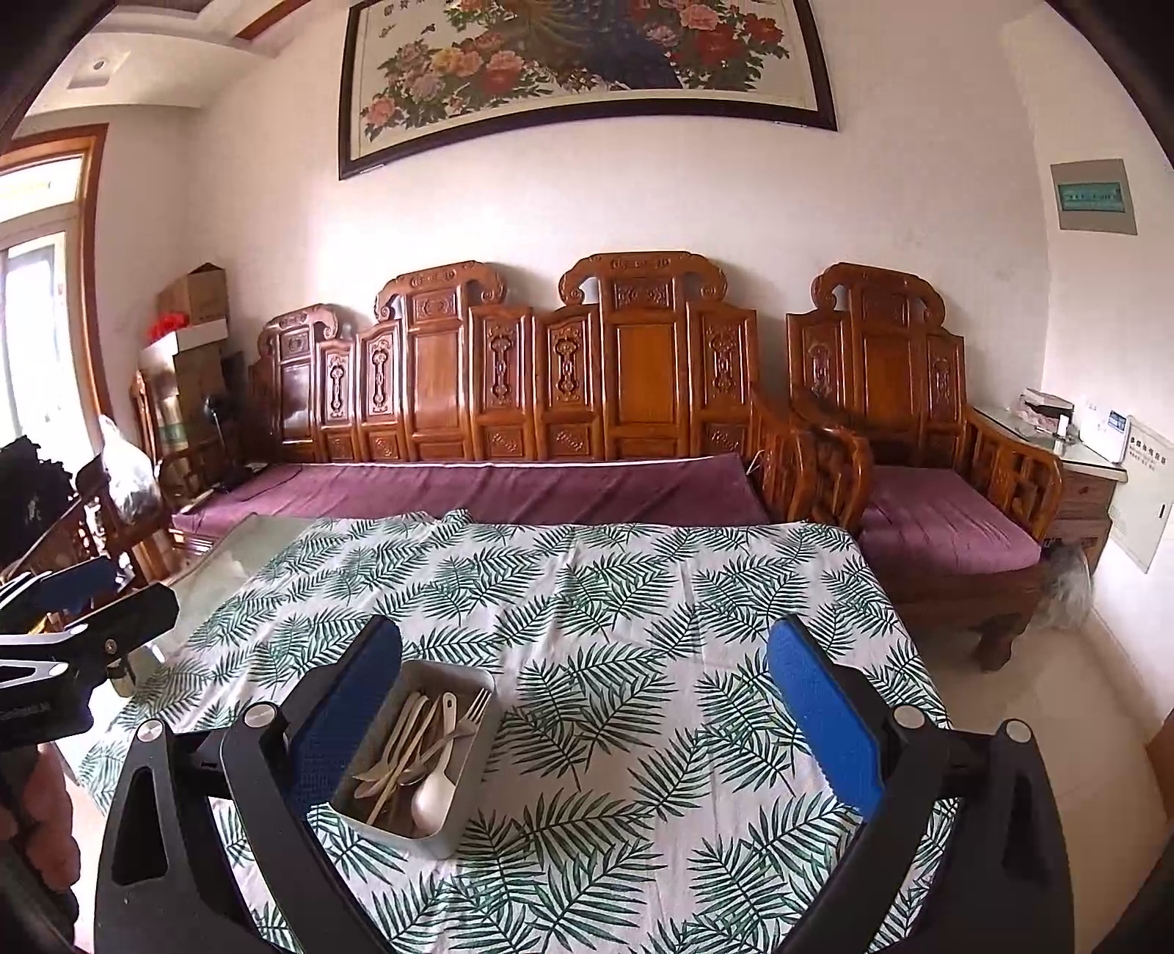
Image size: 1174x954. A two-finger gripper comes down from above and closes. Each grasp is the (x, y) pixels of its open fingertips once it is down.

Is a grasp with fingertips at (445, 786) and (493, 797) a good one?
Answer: Yes

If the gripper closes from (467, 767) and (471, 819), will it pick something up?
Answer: No

